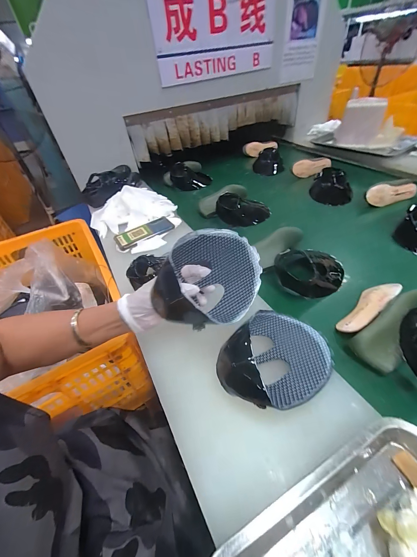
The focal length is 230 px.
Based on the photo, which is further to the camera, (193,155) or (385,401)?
(193,155)

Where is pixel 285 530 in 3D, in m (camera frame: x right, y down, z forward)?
(0.077, 0.250, 0.228)

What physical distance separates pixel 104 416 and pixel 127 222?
1.734 feet

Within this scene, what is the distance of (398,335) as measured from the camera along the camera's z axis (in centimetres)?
37.6

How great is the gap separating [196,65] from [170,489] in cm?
113.5

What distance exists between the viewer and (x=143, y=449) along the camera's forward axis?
36.9 cm

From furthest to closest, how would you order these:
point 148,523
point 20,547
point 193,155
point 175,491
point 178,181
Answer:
point 193,155
point 178,181
point 175,491
point 148,523
point 20,547

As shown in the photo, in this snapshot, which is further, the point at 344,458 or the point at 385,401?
the point at 385,401

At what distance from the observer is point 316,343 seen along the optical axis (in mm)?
375

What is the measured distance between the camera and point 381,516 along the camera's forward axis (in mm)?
218

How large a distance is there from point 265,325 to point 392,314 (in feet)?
0.714

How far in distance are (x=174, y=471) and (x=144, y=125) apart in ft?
3.501

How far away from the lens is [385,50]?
171.0cm

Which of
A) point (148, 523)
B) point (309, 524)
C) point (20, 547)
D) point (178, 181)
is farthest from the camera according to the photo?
point (178, 181)

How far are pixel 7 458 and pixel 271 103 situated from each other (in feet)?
4.320

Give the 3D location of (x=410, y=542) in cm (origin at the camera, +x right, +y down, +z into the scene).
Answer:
(17.3, 22.6, 19.7)

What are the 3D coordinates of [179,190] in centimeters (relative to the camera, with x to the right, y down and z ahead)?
(-12.3, -37.8, 99.0)

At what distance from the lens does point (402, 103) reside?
138.1 centimetres

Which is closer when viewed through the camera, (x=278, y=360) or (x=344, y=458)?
(x=344, y=458)

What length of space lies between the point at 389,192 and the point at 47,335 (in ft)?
3.054

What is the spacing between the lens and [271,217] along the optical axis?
738mm

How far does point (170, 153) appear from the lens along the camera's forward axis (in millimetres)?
988

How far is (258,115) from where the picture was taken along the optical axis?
1035 mm
